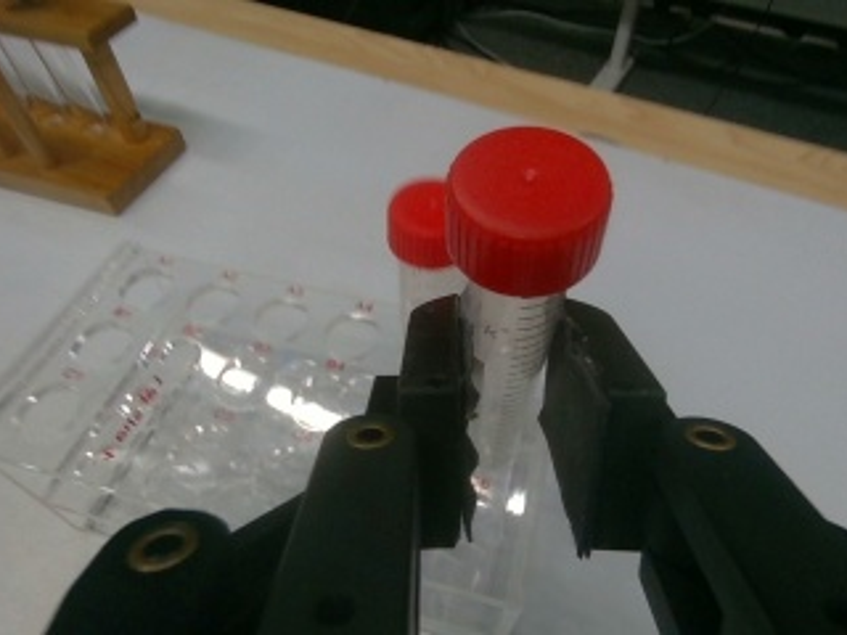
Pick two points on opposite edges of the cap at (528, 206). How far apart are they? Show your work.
True size ~ 1.8 cm
Edges: (528, 128), (528, 295)
Size in the image = 295 - 128 = 167 px
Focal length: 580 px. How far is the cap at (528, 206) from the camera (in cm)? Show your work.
Distance = focal length * true size / size in the image = 580 * 1.8 / 167 = 6.3 cm
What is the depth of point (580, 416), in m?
0.080
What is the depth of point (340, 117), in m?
0.379
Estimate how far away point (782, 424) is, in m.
0.240
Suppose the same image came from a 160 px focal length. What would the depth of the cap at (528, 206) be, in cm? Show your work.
Distance = focal length * true size / size in the image = 160 * 1.8 / 167 = 1.7 cm
